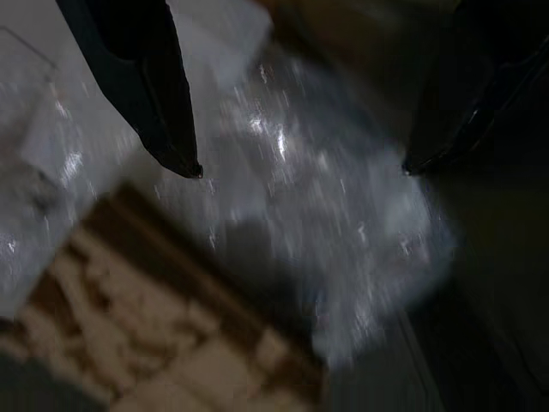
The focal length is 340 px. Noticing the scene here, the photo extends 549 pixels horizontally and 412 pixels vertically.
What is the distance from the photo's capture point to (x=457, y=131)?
8.1 centimetres

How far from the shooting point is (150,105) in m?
0.073

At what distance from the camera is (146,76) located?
2.69 inches

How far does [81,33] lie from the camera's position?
0.198 ft

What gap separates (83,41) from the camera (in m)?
0.062

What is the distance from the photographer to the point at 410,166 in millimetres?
111

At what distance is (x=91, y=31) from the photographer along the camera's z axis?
0.060 metres
